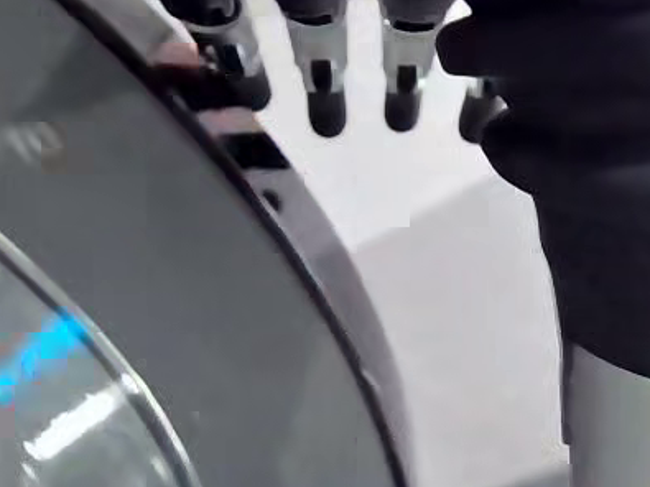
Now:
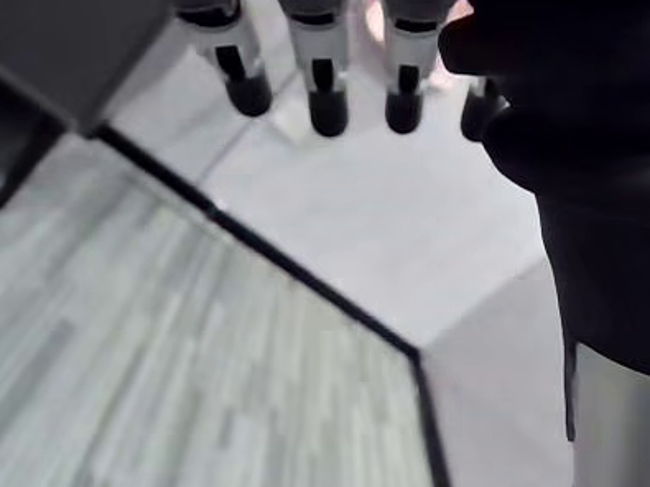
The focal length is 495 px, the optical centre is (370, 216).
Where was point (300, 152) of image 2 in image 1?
hidden
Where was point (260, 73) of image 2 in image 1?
on the gripper
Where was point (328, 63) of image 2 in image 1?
on the gripper
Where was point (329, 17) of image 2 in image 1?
on the gripper
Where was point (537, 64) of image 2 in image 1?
on the gripper
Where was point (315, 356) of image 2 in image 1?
hidden
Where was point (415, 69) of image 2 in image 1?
on the gripper
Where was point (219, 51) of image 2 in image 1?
on the gripper
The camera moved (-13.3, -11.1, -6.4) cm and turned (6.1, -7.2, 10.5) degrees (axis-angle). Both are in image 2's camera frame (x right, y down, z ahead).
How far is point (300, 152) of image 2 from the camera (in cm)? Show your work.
Match in image 1: hidden, so can't triangulate
Depth ≈ 128.9 cm
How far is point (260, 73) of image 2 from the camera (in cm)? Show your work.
Match in image 1: it moves with the camera, so can't triangulate
Depth ≈ 15.0 cm
